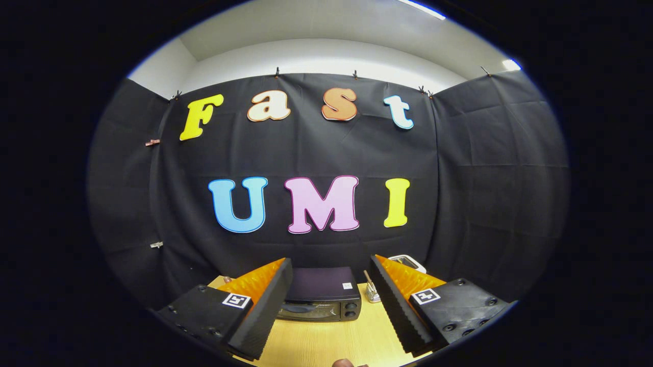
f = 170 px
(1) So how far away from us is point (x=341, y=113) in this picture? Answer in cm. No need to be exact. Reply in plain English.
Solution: Looks like 83 cm.
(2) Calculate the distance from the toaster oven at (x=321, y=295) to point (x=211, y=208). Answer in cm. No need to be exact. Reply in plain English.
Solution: About 71 cm, straight-line.
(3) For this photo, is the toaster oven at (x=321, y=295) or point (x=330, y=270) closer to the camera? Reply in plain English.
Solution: The toaster oven at (x=321, y=295), it seems.
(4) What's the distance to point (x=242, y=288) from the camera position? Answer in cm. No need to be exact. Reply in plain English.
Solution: 8 cm.
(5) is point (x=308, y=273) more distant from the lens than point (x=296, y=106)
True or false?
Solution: false
